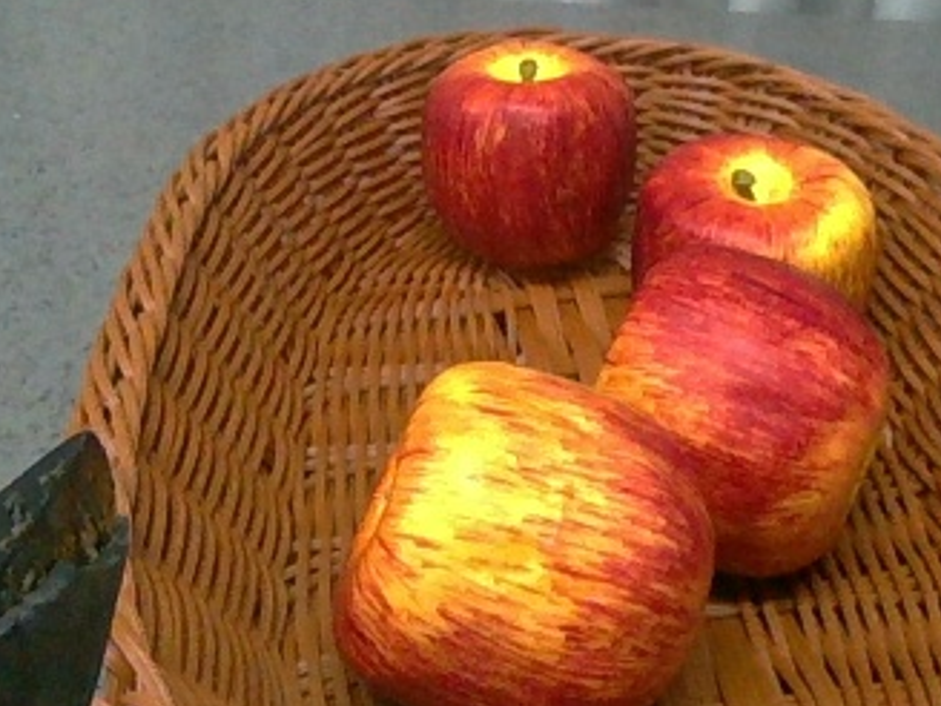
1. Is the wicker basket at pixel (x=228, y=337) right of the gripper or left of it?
left
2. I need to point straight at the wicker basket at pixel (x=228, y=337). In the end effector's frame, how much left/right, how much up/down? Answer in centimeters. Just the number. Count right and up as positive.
[-7.2, -11.0]
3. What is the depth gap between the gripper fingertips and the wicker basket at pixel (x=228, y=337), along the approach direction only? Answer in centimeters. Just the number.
16.7
